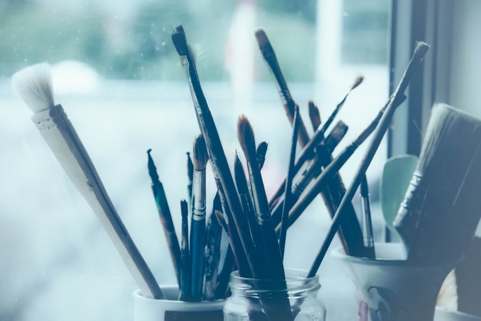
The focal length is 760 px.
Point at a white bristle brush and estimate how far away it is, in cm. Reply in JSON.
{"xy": [79, 167], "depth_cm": 59.2}
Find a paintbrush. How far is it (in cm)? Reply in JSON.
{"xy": [218, 162], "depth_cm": 58.0}
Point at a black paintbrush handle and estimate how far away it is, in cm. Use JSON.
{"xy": [167, 226], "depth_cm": 63.8}
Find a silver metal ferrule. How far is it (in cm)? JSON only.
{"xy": [367, 223], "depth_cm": 66.9}
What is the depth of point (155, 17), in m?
0.734
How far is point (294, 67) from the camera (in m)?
0.797
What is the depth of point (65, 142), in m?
0.586
